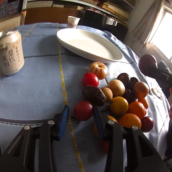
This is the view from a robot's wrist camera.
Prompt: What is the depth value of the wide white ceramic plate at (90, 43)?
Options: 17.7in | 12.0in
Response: 12.0in

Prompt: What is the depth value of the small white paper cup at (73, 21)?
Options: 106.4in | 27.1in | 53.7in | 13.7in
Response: 13.7in

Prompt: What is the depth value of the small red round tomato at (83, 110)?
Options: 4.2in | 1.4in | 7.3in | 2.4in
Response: 4.2in

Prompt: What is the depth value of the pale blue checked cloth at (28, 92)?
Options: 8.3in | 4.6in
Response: 4.6in

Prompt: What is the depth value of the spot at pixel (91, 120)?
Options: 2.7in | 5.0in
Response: 5.0in

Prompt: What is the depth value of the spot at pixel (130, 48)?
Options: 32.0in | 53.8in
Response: 53.8in

